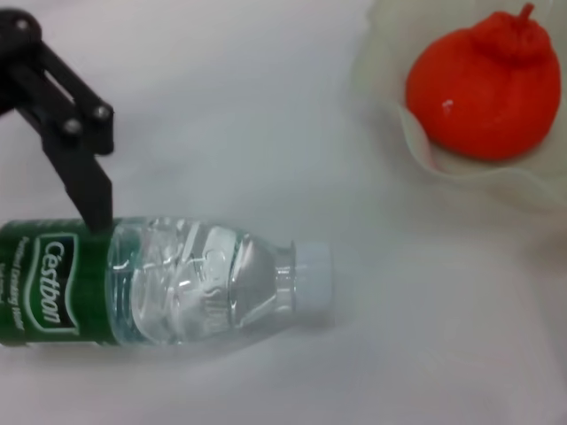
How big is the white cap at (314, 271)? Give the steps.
Real span: about 3.3 cm
Endpoints: (314, 243), (314, 312)
Apparent span = 312 - 243 = 69 px
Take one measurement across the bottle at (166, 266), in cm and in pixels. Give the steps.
Real span: about 5.7 cm
Endpoints: (166, 217), (166, 343)
Apparent span = 343 - 217 = 126 px
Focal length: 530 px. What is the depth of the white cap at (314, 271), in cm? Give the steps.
Depth = focal length * real span / apparent span = 530 * 3.3 / 69 = 25.3 cm
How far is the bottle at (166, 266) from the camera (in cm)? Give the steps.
Depth = focal length * real span / apparent span = 530 * 5.7 / 126 = 24.0 cm
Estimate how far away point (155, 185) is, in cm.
33.5
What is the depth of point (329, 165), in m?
0.34
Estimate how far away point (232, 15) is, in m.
0.45
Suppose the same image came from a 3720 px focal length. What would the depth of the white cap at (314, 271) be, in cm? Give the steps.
Depth = focal length * real span / apparent span = 3720 * 3.3 / 69 = 177.9 cm
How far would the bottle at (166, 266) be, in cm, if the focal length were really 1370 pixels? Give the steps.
Depth = focal length * real span / apparent span = 1370 * 5.7 / 126 = 62.0 cm
